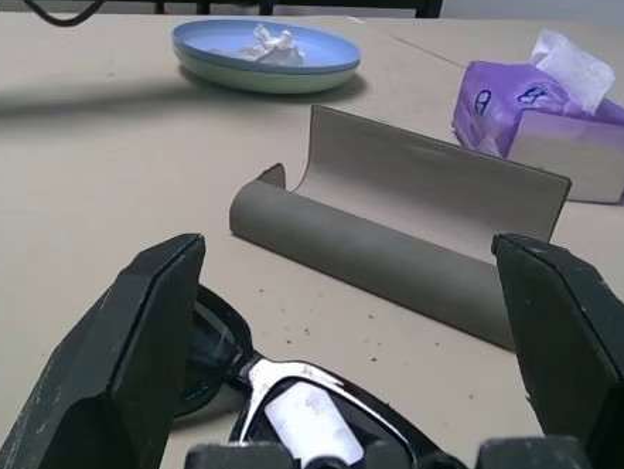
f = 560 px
distance from camera to the surface at (445, 303)?
(1) 52.0 cm (2) 106.8 cm (3) 25.3 cm (4) 12.3 cm
=> (3)
The green plate located at (256, 80) vs the surface at (159, 155): how much deeper into the scene is the first?
(1) 20.6 cm (2) 11.7 cm (3) 36.3 cm (4) 6.7 cm
=> (2)
Using depth, how far is the green plate located at (256, 80) from the surface at (221, 216)?
(1) 43.9 cm (2) 20.9 cm (3) 63.5 cm (4) 30.3 cm
=> (2)
